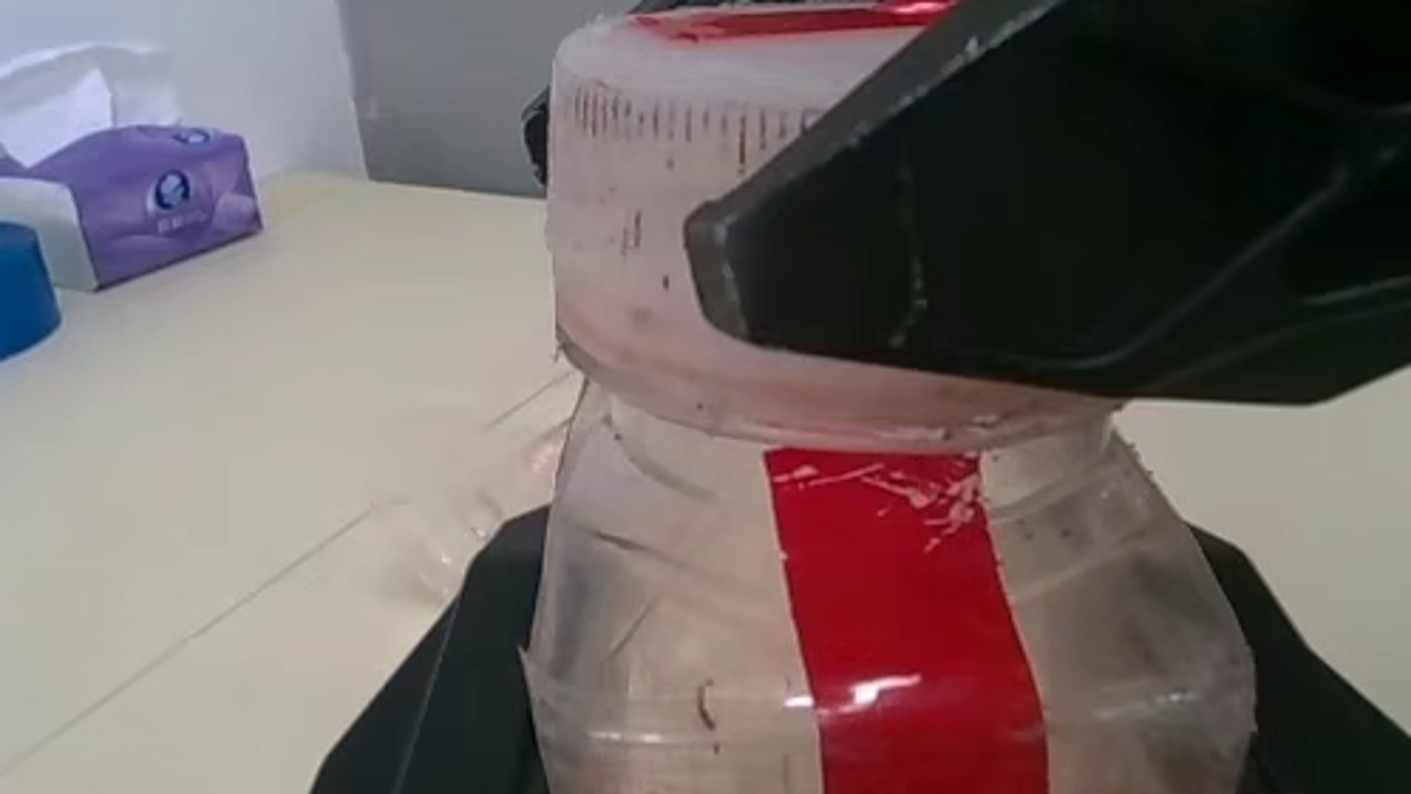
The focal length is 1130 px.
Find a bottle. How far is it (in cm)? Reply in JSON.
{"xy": [891, 676], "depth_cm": 5.6}
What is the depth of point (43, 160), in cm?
60.8
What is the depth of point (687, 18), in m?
0.062
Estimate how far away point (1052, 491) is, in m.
0.062
